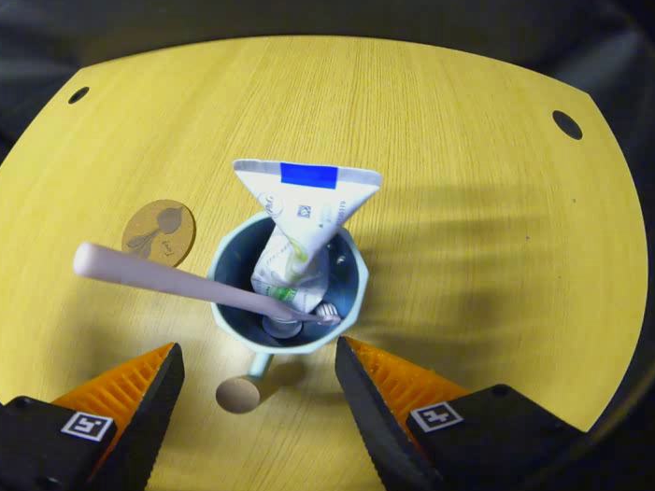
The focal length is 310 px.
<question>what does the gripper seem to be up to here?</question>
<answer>handling a cup of toiletries</answer>
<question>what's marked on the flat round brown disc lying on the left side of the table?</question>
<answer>it has a darker plant-like design on it.</answer>
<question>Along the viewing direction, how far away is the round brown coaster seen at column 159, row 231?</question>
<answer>25.8 centimetres.</answer>
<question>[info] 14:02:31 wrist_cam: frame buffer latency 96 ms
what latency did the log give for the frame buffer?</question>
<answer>the log gives a frame buffer latency of 96 ms.</answer>
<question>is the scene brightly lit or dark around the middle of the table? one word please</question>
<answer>bright</answer>
